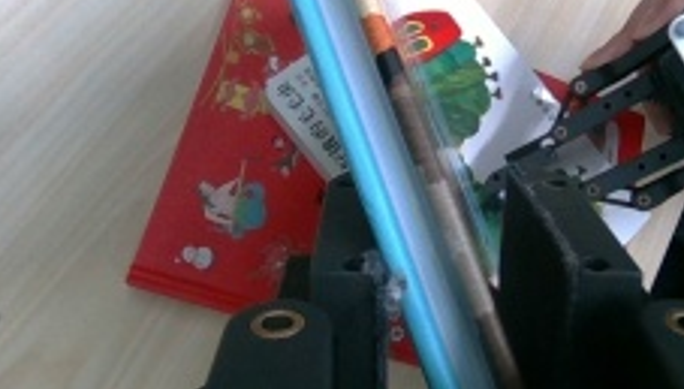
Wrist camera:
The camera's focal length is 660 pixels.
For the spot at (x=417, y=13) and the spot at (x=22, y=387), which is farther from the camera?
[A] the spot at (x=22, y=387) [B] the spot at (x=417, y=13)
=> B
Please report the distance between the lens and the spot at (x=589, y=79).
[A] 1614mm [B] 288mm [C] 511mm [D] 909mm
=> B
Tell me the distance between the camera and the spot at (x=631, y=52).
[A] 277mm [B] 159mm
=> A
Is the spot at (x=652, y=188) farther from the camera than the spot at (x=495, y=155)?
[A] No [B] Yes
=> A
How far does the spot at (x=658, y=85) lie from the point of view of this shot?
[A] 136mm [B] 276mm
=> B
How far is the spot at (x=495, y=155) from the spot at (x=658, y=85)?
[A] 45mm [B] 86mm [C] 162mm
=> B
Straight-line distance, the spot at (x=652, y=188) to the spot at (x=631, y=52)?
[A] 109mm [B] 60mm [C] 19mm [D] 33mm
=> B
